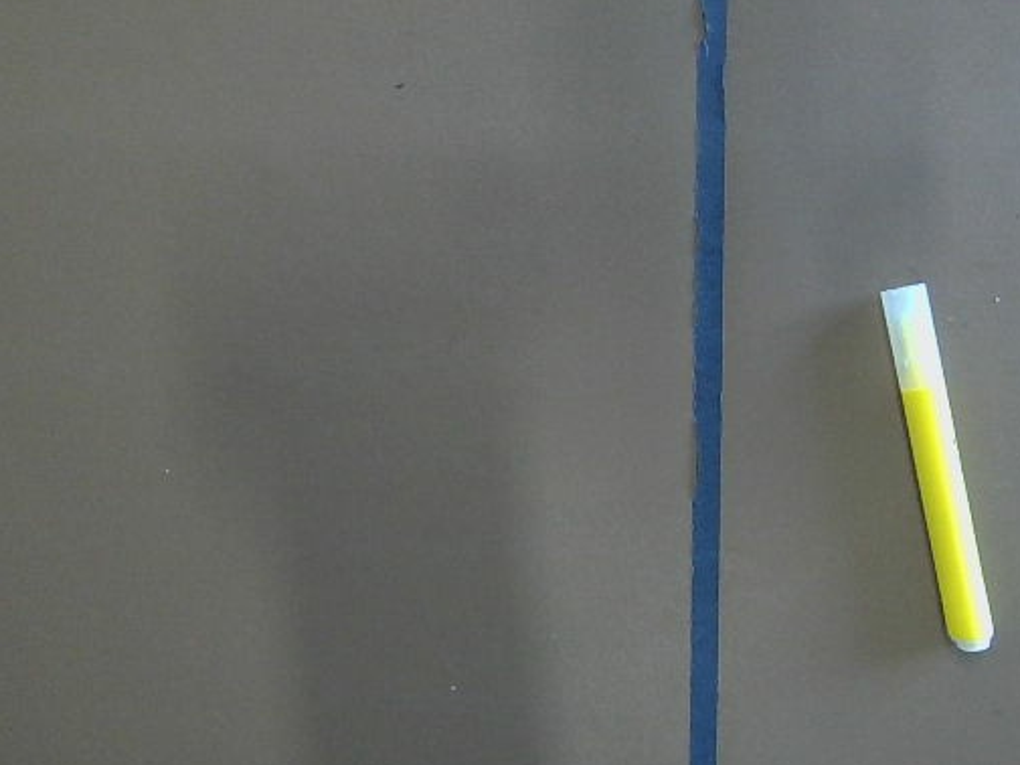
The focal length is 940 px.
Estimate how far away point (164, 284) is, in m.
0.335
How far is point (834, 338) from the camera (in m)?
0.334
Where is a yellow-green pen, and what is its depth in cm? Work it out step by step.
Location: (907, 306)
Opposite edges: (903, 288), (974, 650)
Size in the image = sqrt((974 - 903)^2 + (650 - 288)^2) = 369 px
Real size: about 13.2 cm
Depth = focal length * real size / size in the image = 940 * 13.2 / 369 = 33.6 cm
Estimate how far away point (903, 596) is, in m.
0.342
